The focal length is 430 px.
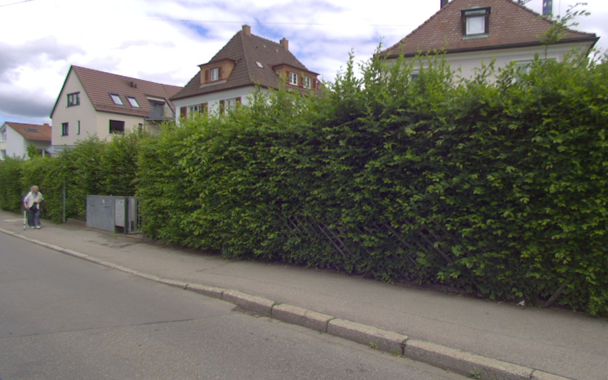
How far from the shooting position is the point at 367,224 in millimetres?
6255

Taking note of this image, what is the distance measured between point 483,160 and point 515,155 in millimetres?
385

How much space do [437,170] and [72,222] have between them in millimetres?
14813

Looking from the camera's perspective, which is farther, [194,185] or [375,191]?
[194,185]

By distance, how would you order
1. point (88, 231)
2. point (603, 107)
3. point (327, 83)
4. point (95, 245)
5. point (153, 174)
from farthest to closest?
point (88, 231), point (95, 245), point (153, 174), point (327, 83), point (603, 107)

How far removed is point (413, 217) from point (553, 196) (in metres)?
1.71

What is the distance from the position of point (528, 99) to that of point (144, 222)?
1009 cm

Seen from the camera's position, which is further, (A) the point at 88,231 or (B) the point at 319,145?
(A) the point at 88,231

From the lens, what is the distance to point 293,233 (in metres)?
7.49

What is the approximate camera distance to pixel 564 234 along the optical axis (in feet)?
14.9

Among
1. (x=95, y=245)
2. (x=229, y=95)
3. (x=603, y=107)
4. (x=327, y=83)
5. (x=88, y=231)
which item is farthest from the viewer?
(x=229, y=95)

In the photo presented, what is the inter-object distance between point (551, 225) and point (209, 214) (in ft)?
22.6

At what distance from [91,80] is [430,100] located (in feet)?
154

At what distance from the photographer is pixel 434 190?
545 centimetres

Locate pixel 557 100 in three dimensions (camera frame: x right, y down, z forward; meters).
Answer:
(2.93, -1.00, 4.70)

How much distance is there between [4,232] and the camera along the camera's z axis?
16.1 meters

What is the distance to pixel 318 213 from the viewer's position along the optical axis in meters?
7.06

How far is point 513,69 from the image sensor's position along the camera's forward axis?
523 cm

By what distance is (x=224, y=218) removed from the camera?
8.64m

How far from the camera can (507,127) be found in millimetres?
4963

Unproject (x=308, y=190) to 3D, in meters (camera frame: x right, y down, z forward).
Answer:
(0.08, 0.00, 7.05)

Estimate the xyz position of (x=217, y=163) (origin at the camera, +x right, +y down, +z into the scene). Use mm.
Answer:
(-1827, -550, 9252)
